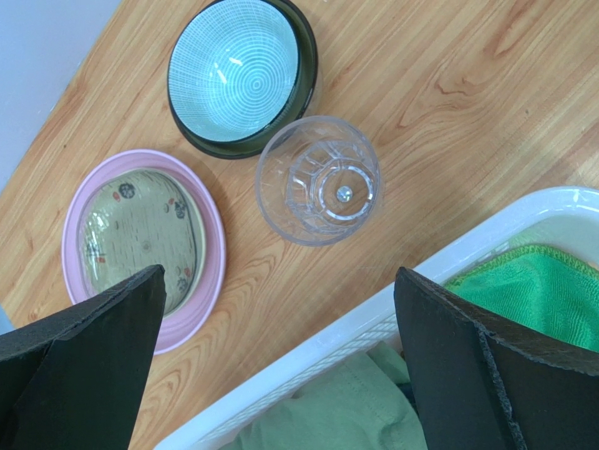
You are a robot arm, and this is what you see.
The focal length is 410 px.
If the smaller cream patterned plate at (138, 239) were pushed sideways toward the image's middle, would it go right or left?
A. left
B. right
B. right
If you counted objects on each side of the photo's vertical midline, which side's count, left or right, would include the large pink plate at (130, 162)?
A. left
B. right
A. left
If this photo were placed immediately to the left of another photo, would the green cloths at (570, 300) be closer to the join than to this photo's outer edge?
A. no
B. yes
B. yes
